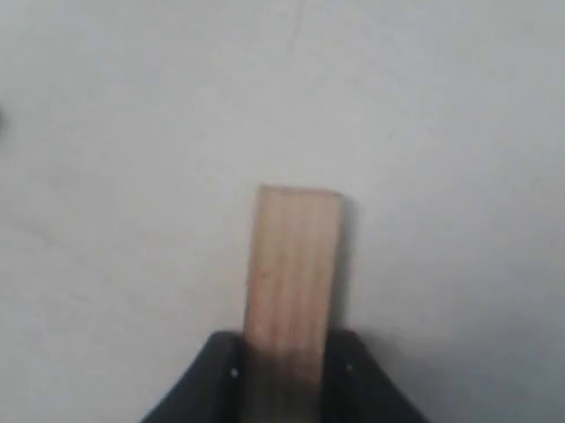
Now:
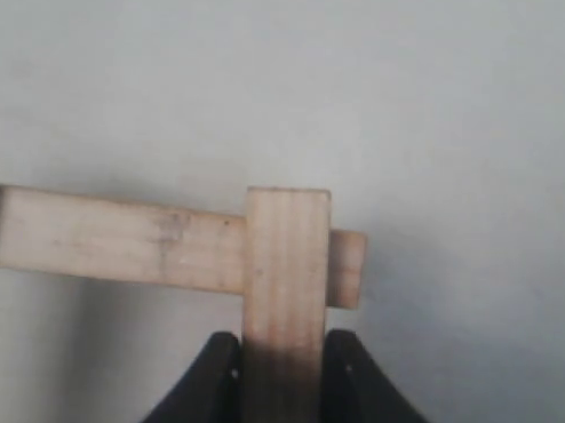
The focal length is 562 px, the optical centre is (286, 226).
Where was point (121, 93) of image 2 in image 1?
[162, 228]
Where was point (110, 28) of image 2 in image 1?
[173, 143]
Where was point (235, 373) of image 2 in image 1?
on the gripper
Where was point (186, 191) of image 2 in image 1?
hidden
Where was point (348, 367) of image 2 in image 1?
on the gripper
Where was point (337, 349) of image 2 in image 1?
on the gripper
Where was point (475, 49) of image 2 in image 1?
out of view
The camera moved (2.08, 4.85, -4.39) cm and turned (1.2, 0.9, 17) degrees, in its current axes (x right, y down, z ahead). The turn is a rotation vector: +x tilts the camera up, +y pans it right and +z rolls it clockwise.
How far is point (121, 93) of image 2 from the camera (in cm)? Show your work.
In image 1: (162, 228)
Lens distortion: small
With the camera's turn undone = (162, 228) rotated by (-1.2, -0.9, -17) degrees = (160, 277)
Disparity in y = 277 − 93 = 184 px
Pixels from centre = 277 − 226 = 51 px
Depth = (focal length × move down − pixels from centre × move ahead) ÷ disparity = (562 × 4.85 − 51 × (-4.39)) ÷ 184 = (2725.7 − (-223.89)) ÷ 184 = 2949.59 ÷ 184 = 16.0 cm
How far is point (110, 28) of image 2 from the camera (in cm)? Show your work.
In image 1: (173, 143)
Lens distortion: small
With the camera's turn undone = (173, 143) rotated by (-1.2, -0.9, -17) degrees = (147, 193)
Disparity in y = 193 − 28 = 165 px
Pixels from centre = 193 − 226 = -33 px
Depth = (focal length × move down − pixels from centre × move ahead) ÷ disparity = (562 × 4.85 − (-33) × (-4.39)) ÷ 165 = (2725.7 − 144.87) ÷ 165 = 2580.83 ÷ 165 = 15.6 cm
